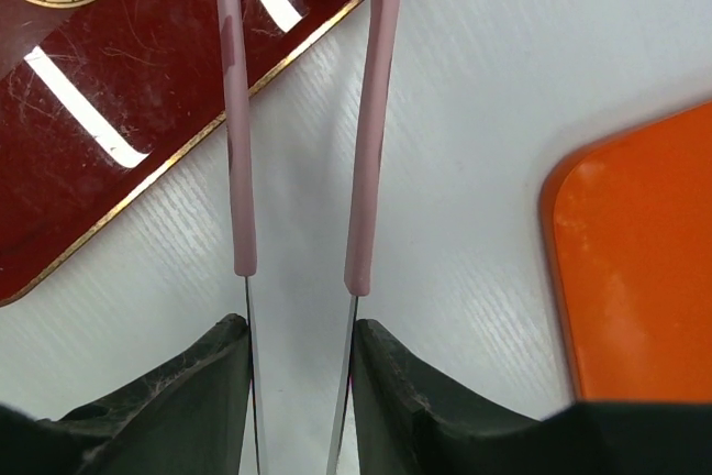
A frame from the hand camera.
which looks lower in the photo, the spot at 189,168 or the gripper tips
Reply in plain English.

In the photo, the gripper tips appear lower than the spot at 189,168.

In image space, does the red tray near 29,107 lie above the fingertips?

Yes.

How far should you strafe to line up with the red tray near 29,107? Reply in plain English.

My estimate is 9.4 centimetres to the left.

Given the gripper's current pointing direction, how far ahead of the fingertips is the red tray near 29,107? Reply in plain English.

Close to 6.3 centimetres.

